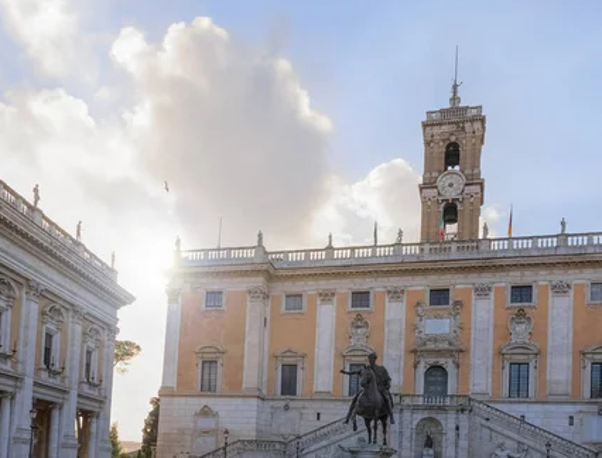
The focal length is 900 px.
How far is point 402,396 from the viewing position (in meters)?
48.8

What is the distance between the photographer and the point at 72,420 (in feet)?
146

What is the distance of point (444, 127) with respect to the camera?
60497mm

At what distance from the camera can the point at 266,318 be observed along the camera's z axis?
5549cm

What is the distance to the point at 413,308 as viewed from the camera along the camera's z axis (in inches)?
2080

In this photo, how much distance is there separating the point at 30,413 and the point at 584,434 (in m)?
28.5

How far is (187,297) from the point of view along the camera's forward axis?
56.9 meters

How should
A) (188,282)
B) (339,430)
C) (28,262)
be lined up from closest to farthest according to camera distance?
(28,262) → (339,430) → (188,282)

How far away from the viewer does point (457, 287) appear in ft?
171

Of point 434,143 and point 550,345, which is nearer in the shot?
point 550,345

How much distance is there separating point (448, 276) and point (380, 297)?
4.24m

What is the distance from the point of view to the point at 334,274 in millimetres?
54791

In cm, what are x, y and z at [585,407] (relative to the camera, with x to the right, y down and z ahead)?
(1518, 953, 4802)

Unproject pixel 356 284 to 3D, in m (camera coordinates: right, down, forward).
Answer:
(3.36, 3.36, 54.37)

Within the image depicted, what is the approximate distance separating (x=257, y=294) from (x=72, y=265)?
13.8 m

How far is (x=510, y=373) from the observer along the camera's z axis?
50.2m

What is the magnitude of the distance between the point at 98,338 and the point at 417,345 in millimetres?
18019

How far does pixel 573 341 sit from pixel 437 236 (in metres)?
12.3

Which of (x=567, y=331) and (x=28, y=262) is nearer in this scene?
(x=28, y=262)

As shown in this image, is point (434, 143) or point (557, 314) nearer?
point (557, 314)

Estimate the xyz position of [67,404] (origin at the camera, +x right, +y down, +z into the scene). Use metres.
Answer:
(-11.51, 8.66, 44.36)

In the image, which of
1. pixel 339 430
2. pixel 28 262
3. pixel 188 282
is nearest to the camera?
pixel 28 262

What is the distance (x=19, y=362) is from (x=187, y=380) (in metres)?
17.4
